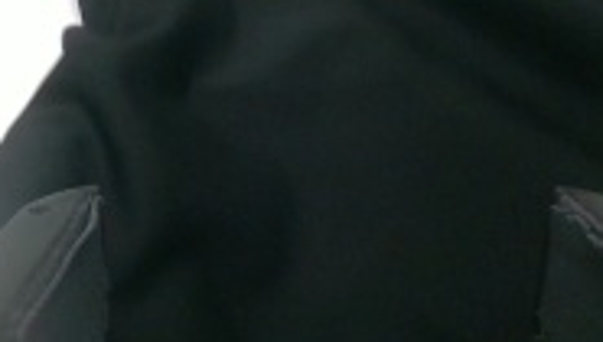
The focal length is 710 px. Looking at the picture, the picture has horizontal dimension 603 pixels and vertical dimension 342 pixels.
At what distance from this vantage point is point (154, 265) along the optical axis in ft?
0.504

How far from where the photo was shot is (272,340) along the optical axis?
14.3 centimetres

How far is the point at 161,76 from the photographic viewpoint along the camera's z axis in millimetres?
178

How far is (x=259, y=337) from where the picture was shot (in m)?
0.143

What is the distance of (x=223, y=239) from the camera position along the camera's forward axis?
0.522 feet

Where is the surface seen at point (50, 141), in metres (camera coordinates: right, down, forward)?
(-0.062, -0.007, 0.170)

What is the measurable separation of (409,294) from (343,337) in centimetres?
1.8

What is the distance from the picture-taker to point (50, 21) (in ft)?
0.701

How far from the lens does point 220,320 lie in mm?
146

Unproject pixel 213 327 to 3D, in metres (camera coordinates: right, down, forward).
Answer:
(-0.018, 0.032, 0.145)

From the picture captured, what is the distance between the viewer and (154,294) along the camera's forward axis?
0.491 feet

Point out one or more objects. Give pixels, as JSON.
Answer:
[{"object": "cloth", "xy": [415, 92]}]
